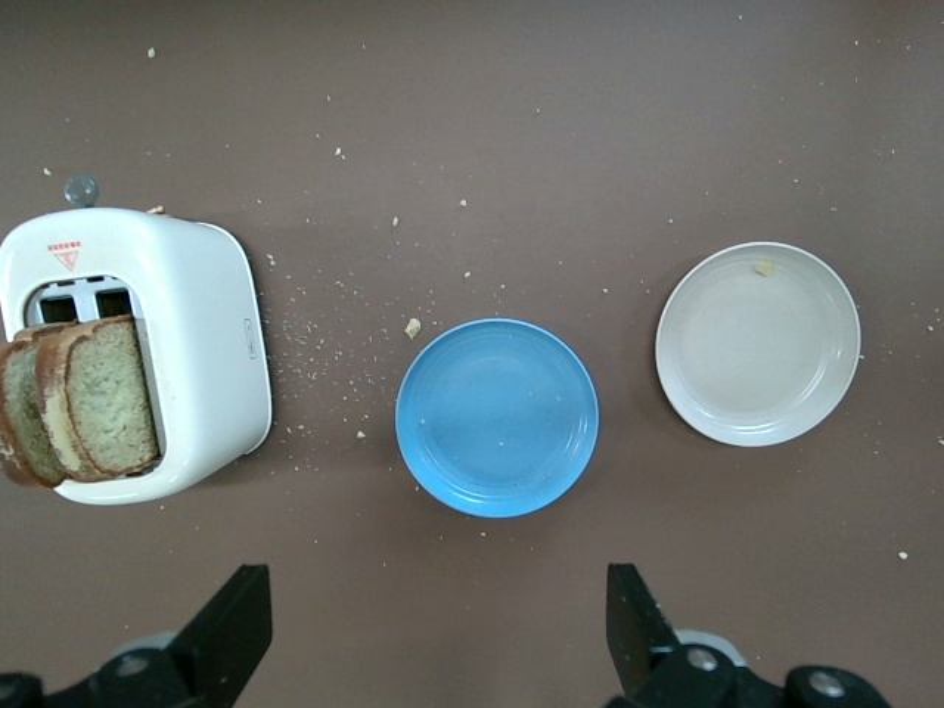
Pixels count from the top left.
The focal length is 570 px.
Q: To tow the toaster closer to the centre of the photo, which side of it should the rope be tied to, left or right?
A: right
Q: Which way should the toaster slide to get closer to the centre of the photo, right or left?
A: right
